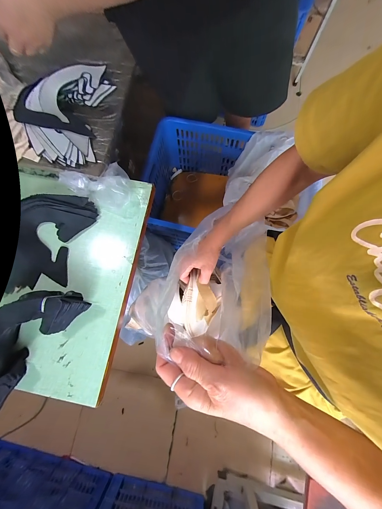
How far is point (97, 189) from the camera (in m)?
0.466
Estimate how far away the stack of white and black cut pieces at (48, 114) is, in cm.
50.5
